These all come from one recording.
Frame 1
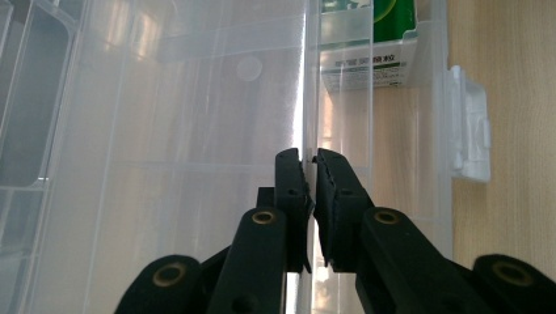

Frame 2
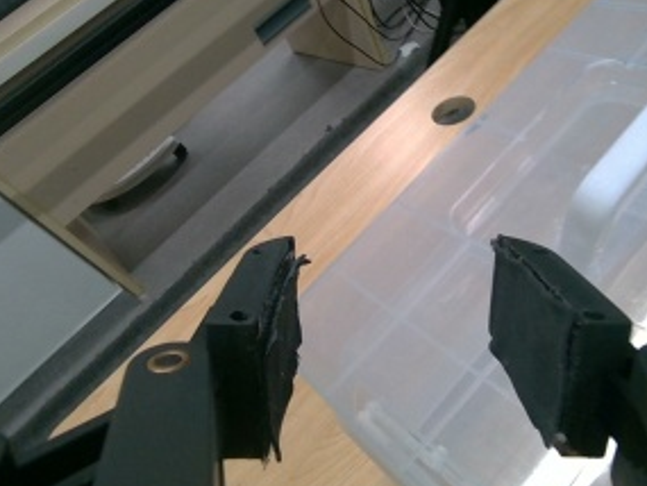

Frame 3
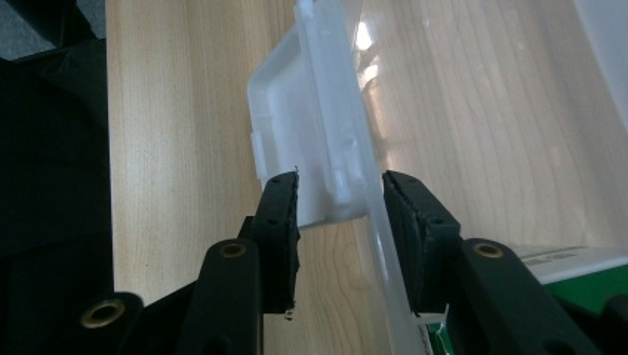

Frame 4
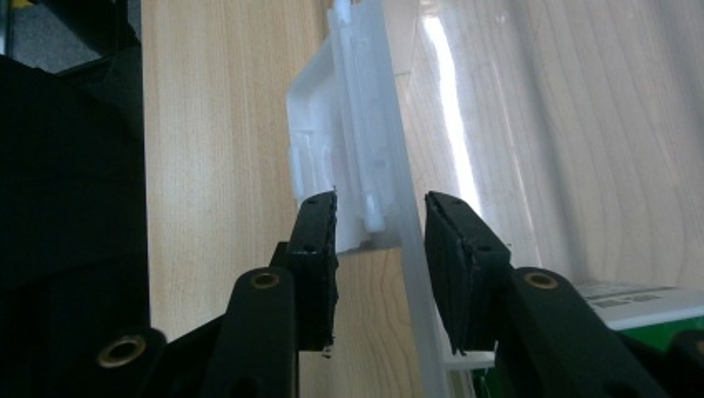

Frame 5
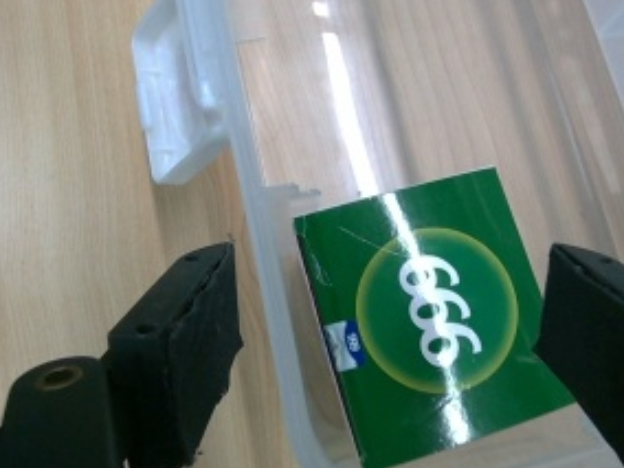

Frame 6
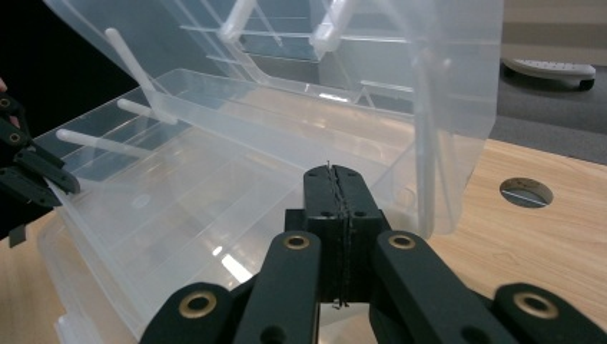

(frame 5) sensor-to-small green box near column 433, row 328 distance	15.5 cm
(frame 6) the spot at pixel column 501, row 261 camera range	28.8 cm
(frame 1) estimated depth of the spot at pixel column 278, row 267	6.1 cm
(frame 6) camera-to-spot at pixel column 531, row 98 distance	145.3 cm
